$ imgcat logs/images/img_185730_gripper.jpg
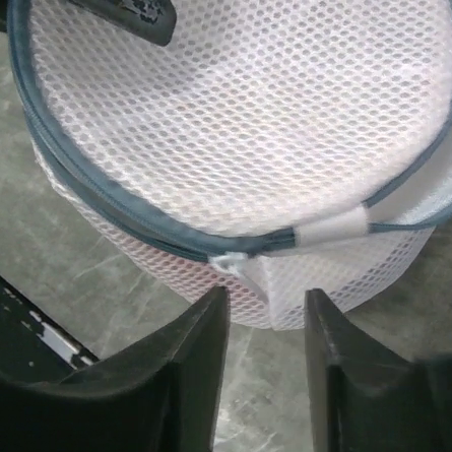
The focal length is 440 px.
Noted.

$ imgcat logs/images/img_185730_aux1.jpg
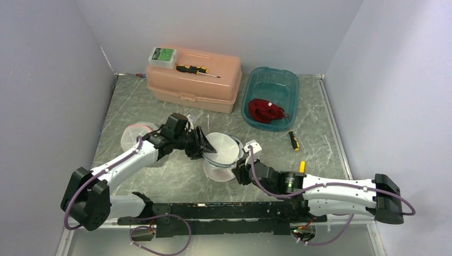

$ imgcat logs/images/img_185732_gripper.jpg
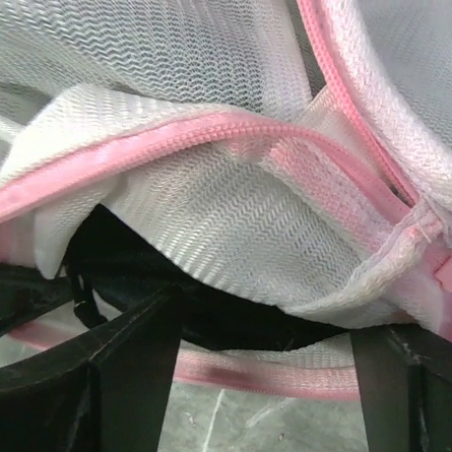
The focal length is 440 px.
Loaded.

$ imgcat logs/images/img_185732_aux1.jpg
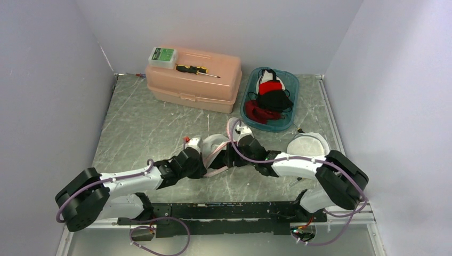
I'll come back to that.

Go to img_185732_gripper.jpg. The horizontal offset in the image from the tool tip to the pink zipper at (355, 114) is 0.8 inches right.
